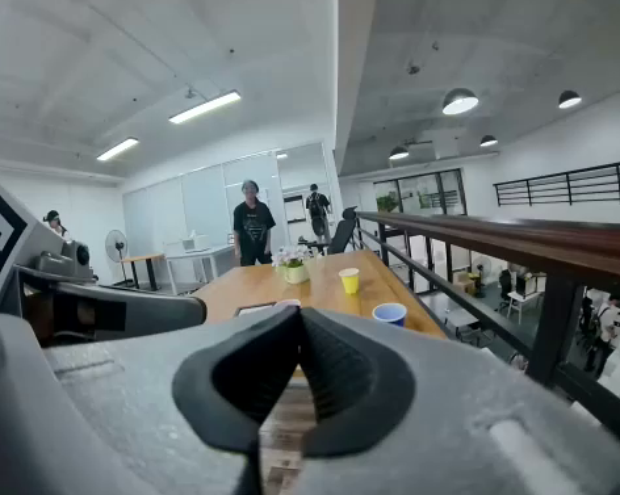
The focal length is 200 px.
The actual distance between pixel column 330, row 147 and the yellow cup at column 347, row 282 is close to three hundred twenty-three centimetres.
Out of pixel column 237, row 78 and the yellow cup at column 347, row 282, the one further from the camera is pixel column 237, row 78.
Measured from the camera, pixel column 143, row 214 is three hundred eighty-nine centimetres away.
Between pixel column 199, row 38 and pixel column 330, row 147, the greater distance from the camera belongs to pixel column 330, row 147.
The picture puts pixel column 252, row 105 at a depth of three hundred eight centimetres.
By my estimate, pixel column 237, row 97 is two hundred twenty centimetres from the camera.
